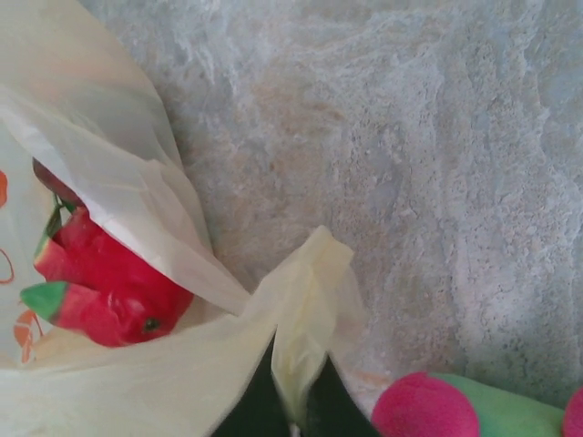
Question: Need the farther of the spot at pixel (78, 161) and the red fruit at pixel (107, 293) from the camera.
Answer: The red fruit at pixel (107, 293).

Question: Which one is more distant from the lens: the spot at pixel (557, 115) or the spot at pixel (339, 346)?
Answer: The spot at pixel (339, 346).

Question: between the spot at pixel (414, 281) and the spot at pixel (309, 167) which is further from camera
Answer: The spot at pixel (309, 167).

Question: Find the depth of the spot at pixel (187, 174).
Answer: 0.281 m.

